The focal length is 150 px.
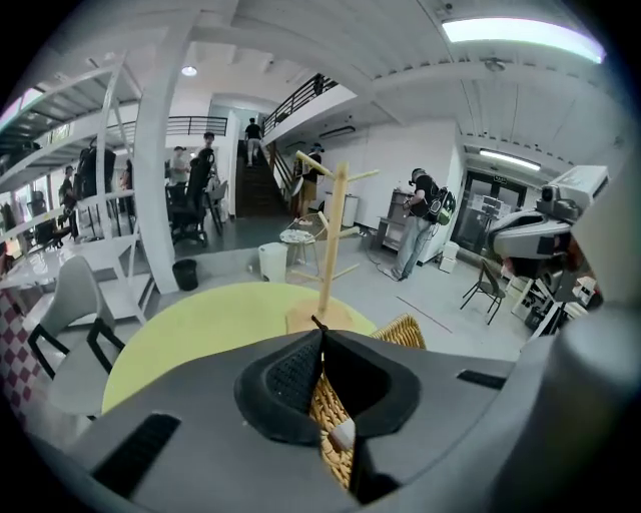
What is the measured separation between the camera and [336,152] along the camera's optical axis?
12.166 feet

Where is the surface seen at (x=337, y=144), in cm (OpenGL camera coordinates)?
(42.4, 307.7, -362.3)

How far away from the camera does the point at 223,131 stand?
4.362 m

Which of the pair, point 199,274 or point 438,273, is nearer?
point 199,274

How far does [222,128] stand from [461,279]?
8.851m

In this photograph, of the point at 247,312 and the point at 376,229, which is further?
the point at 376,229

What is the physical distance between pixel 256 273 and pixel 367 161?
10.953ft

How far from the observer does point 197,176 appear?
4.157 ft

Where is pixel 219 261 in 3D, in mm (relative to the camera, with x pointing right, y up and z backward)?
(-1157, -63, -1522)

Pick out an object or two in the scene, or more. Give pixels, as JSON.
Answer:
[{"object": "thin wicker lid", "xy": [328, 426]}]

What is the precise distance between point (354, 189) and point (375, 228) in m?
1.142

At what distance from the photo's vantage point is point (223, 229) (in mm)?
2163

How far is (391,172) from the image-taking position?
108.78 inches

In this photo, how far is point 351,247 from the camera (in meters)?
2.781

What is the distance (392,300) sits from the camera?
5.347 ft

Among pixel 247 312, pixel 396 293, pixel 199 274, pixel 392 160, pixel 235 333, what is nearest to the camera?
pixel 235 333

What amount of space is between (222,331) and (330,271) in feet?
0.893

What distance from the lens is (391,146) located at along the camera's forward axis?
2.604 m
